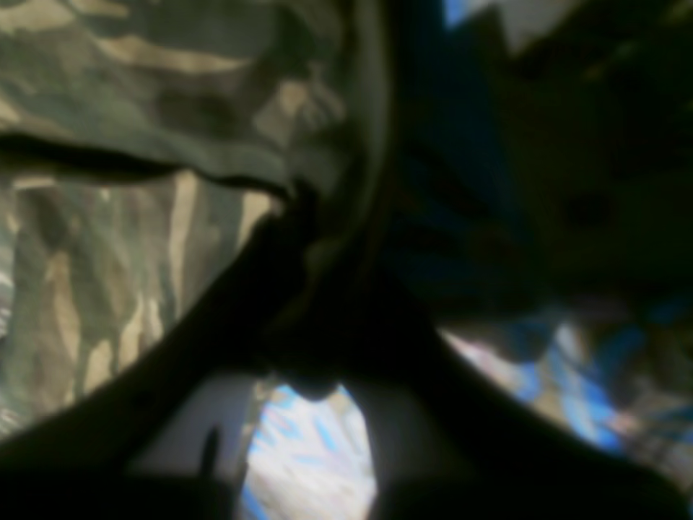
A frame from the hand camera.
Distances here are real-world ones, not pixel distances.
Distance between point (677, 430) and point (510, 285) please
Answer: approx. 5.2 cm
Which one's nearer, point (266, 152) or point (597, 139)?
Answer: point (597, 139)
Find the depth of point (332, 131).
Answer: approx. 9.5 cm
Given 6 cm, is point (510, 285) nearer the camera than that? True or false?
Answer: false
